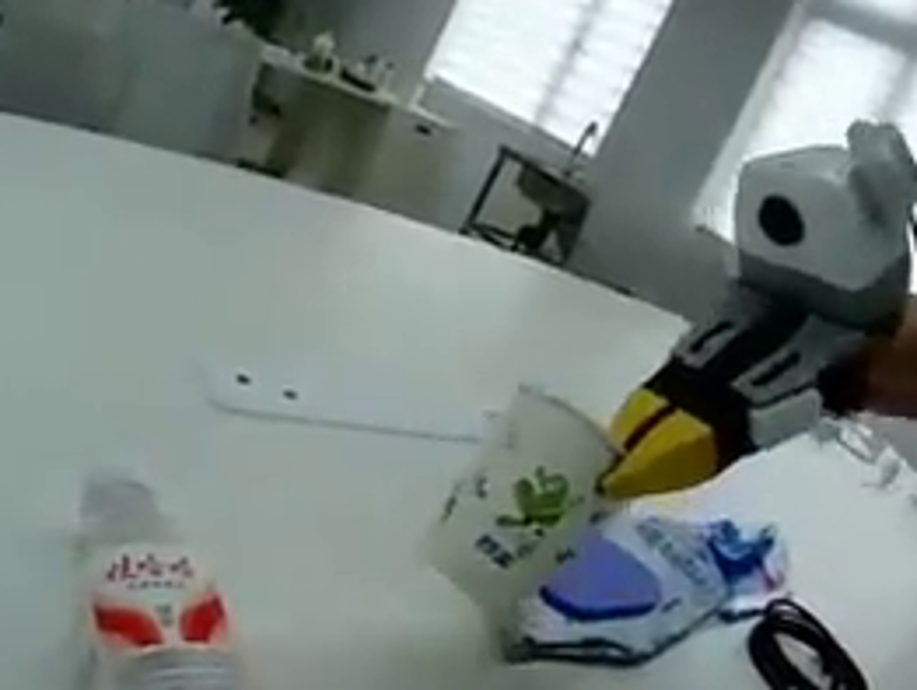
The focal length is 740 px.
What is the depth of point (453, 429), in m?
0.58
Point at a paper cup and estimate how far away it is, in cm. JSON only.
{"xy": [523, 506], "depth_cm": 29.2}
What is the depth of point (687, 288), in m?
2.78
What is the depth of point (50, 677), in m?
0.25
